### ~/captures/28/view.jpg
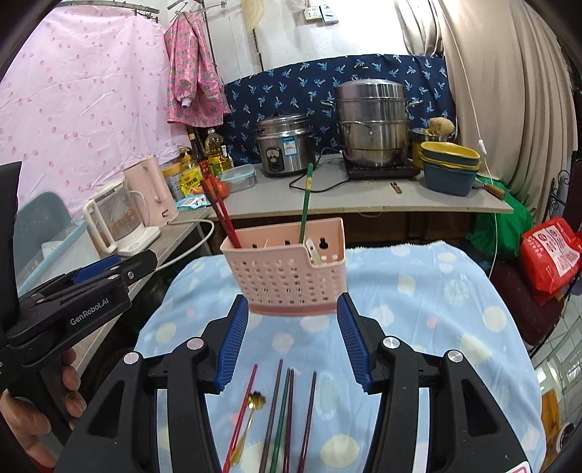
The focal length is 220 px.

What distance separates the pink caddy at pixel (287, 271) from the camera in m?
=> 0.333 m.
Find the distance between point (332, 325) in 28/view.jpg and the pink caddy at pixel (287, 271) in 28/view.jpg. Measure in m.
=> 0.120 m.
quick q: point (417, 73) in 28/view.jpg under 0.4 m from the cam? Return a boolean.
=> False
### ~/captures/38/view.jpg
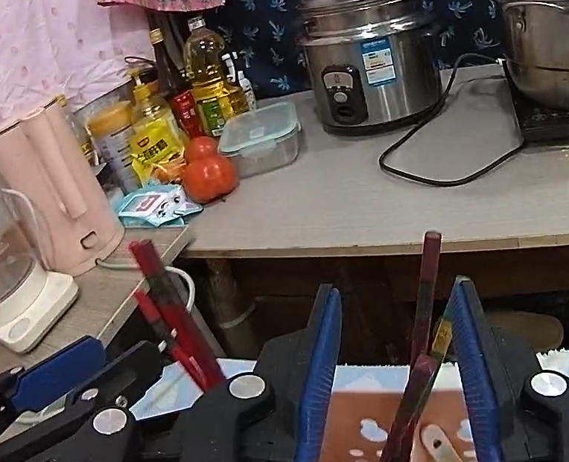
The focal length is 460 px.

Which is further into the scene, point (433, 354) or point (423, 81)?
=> Point (423, 81).
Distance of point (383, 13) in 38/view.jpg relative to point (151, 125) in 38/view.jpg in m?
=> 0.473 m.
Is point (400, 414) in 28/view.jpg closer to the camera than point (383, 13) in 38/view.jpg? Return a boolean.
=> True
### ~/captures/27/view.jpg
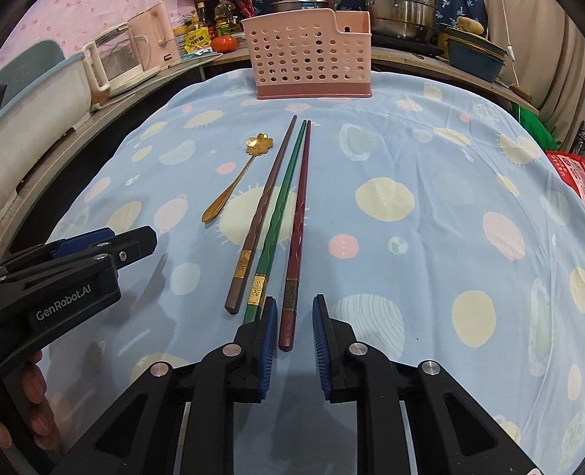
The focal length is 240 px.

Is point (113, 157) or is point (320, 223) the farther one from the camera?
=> Point (113, 157).
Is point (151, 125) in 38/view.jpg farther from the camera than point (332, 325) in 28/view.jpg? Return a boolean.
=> True
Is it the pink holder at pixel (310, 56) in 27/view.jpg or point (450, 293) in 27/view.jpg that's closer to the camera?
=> Point (450, 293) in 27/view.jpg.
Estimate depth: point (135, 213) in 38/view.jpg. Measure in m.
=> 0.749 m.
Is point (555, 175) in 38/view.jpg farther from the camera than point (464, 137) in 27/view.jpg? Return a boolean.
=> True
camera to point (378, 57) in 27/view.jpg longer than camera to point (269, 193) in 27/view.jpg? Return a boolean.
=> True
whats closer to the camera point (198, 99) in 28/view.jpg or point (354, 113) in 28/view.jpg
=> Point (354, 113) in 28/view.jpg.
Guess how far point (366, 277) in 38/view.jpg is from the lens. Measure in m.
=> 0.755 m.
